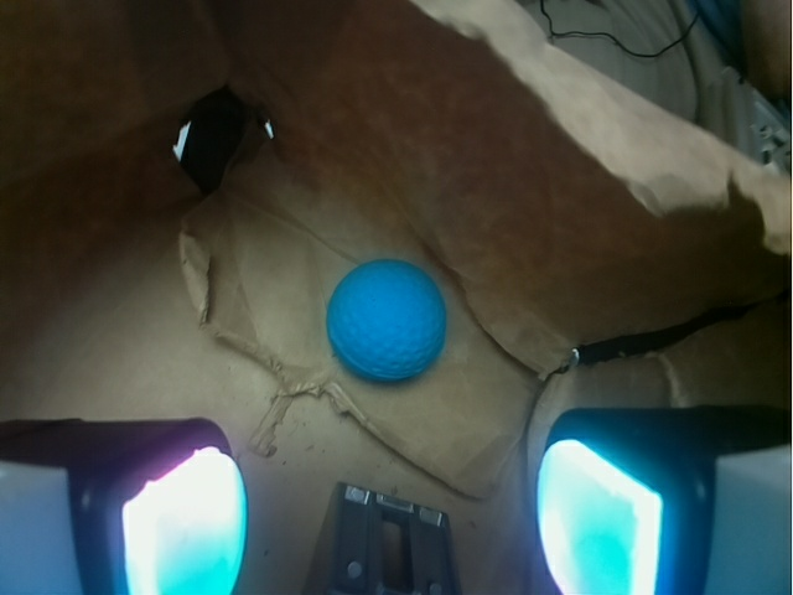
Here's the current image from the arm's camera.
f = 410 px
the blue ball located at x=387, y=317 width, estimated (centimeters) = 4
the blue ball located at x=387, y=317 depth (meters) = 0.13
